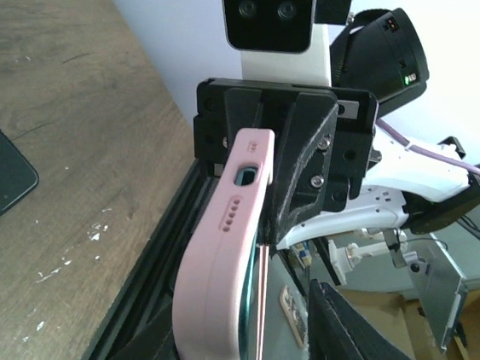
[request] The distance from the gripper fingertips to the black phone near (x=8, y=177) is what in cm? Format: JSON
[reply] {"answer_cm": 31.2}
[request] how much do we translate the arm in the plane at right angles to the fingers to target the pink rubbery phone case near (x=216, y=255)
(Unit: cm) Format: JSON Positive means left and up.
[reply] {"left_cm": 0.8, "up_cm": 3.3}
